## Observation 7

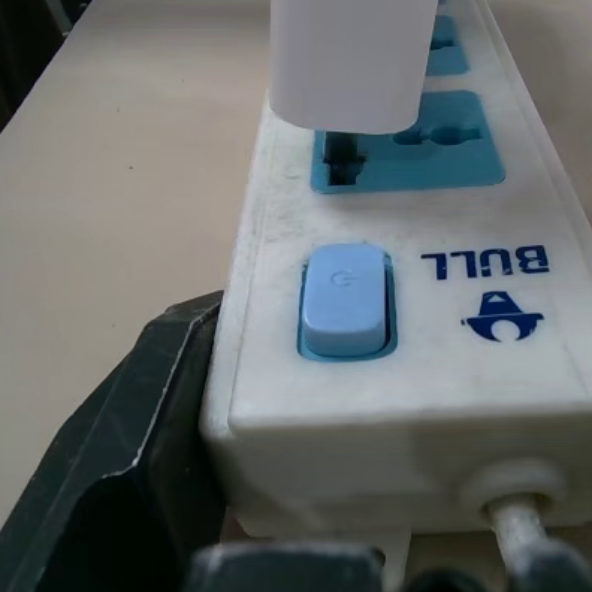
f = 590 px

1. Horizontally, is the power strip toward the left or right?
right
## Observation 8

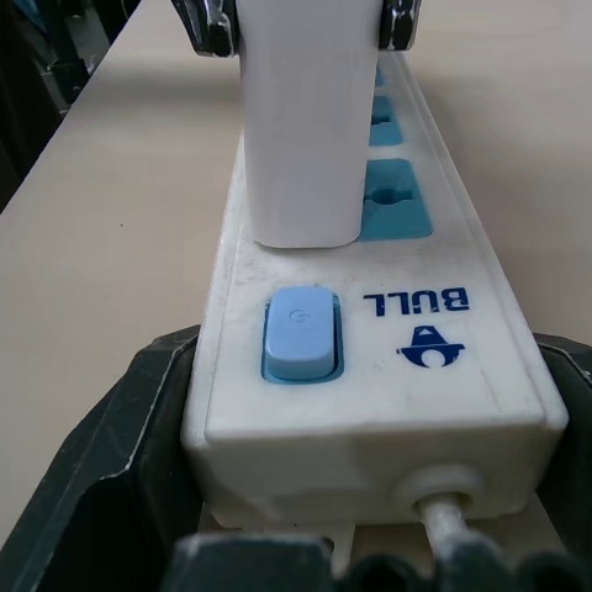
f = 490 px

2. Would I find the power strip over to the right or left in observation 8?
right
